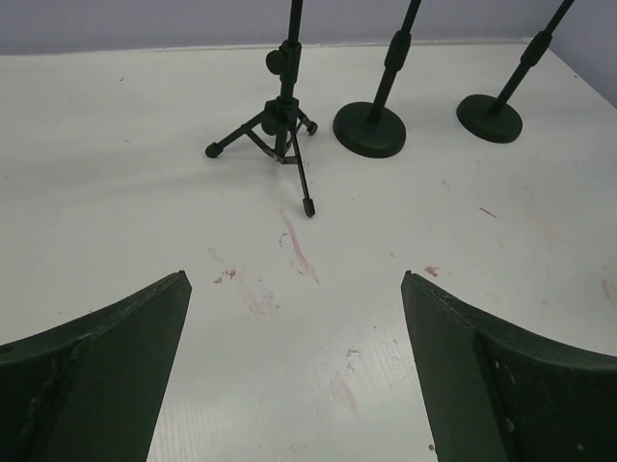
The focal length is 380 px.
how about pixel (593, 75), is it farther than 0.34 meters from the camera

yes

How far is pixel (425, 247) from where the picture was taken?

0.460 meters

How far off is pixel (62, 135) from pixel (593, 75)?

0.988 meters

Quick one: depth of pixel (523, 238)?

0.495 meters

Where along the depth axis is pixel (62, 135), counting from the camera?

0.468 meters

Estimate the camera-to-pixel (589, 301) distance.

0.453 meters

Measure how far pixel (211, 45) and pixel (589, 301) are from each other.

0.671 meters

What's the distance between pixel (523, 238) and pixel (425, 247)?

0.146 meters

